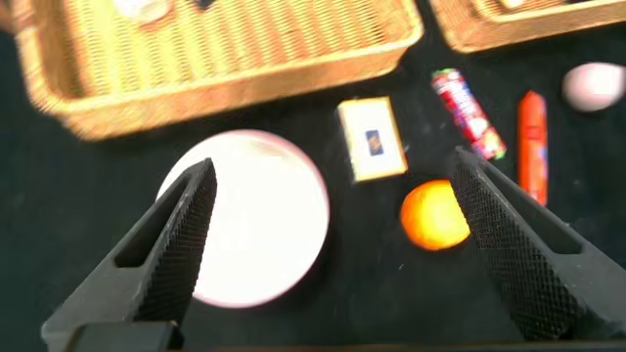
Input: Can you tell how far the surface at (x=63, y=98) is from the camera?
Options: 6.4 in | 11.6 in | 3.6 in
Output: 11.6 in
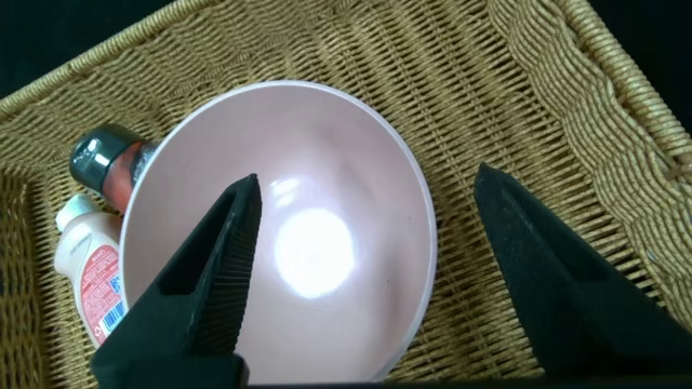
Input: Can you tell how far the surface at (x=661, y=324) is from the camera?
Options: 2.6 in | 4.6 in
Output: 2.6 in
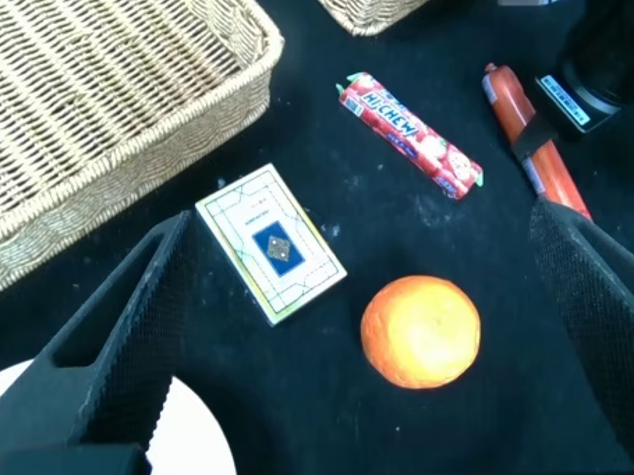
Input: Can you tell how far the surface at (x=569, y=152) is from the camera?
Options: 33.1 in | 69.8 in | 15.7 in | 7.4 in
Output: 15.7 in
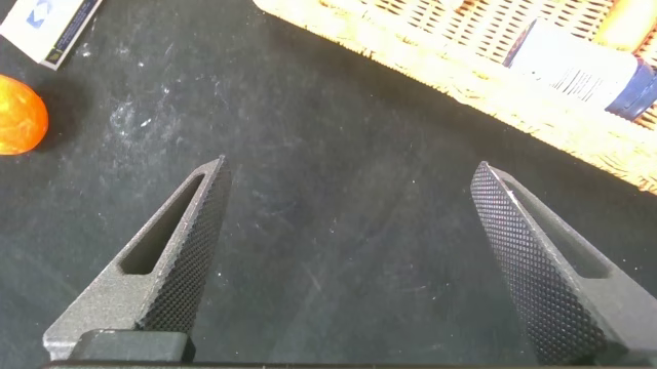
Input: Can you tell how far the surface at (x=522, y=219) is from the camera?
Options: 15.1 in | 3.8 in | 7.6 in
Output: 3.8 in
